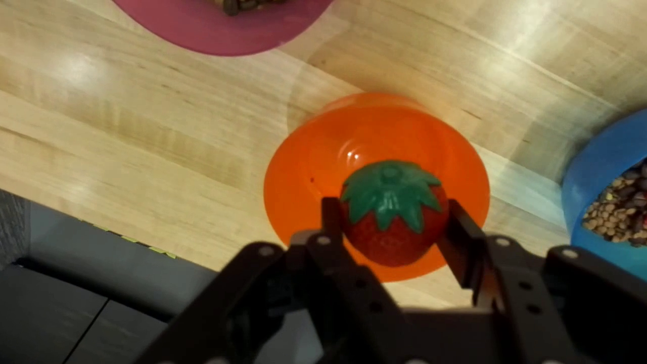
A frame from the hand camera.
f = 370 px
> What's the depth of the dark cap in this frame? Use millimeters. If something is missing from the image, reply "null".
null
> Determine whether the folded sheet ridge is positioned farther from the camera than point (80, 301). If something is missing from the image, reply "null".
null
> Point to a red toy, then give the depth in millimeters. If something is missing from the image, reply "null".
(395, 219), 136 millimetres
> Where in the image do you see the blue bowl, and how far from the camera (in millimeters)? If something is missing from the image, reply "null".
(576, 202), 195 millimetres
